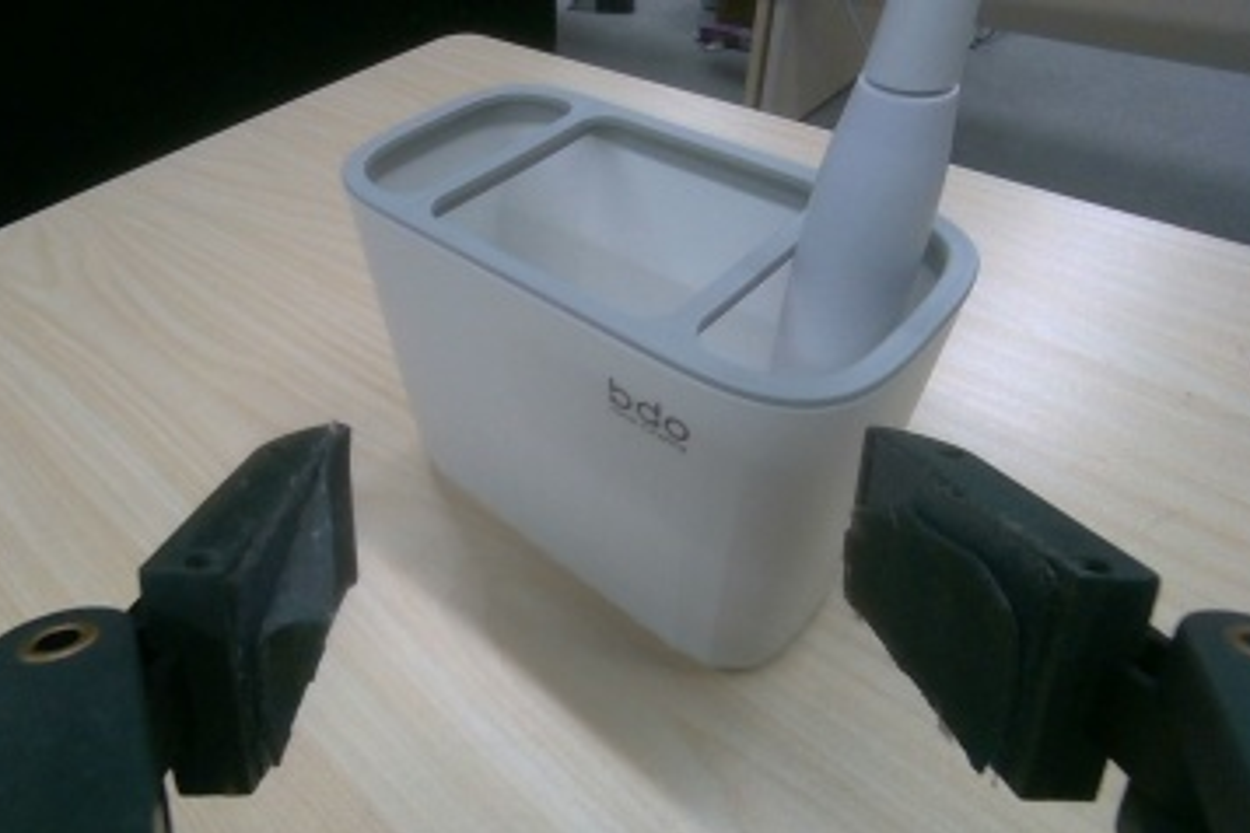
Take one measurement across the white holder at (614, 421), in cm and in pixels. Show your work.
Actual span ≈ 12.5 cm
Opposite edges: (518, 530), (701, 136)
Span in the image = √((701 − 518)² + (530 − 136)²) = 434 px
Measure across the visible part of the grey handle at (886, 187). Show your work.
Actual span ≈ 2.1 cm
Opposite edges: (819, 171), (935, 200)
Span in the image = √((935 − 819)² + (200 − 171)²) = 120 px
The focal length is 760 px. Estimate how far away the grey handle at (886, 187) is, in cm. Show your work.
Distance from the camera = focal length × actual span / span in the image = 760 × 2.1 / 120 = 13.3 cm
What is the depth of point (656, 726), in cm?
20.6
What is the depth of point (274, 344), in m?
0.33
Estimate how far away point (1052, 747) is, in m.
0.07
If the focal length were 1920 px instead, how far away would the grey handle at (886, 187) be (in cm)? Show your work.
Distance from the camera = focal length × actual span / span in the image = 1920 × 2.1 / 120 = 33.6 cm
